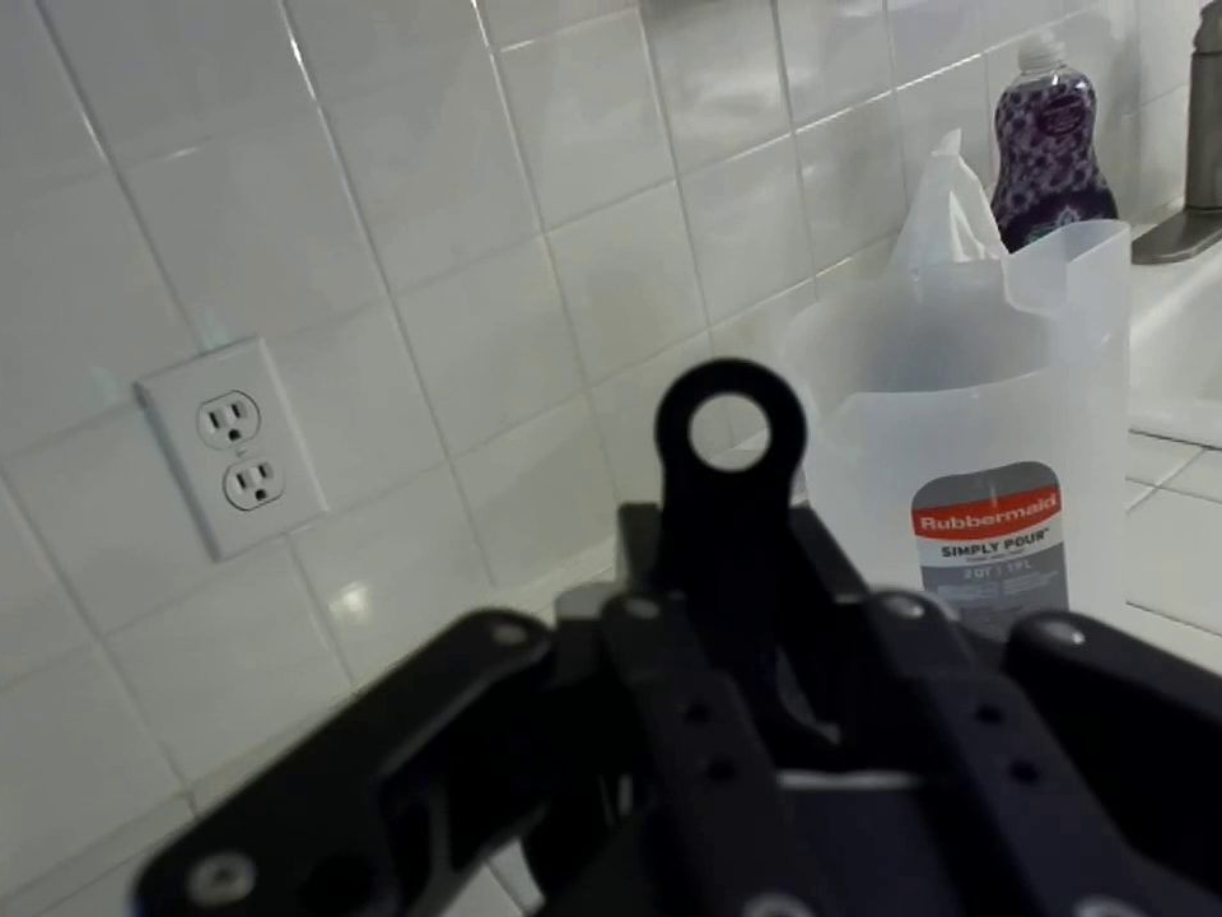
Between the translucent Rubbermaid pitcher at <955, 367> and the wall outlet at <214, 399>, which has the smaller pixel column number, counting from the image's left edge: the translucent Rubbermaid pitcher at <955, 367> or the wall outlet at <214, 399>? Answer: the wall outlet
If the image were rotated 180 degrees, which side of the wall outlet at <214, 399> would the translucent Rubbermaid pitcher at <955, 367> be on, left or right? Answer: left
